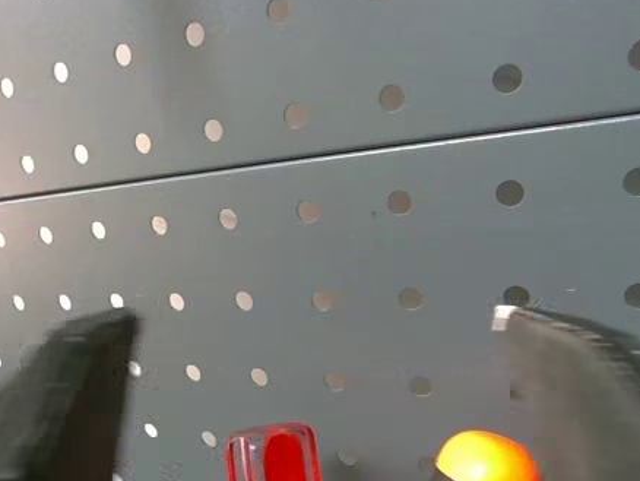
The spot at [351, 176] sits 174 mm from the camera.
From the lens, the spot at [363, 198] is about 174 mm away.
A string stretched from the spot at [363, 198] to the spot at [46, 155] would measure 121 mm.
The 3D distance between the spot at [351, 176] and the spot at [376, 182] comes to 8 mm.
The z-distance from the camera to the spot at [376, 182] is 171 mm.
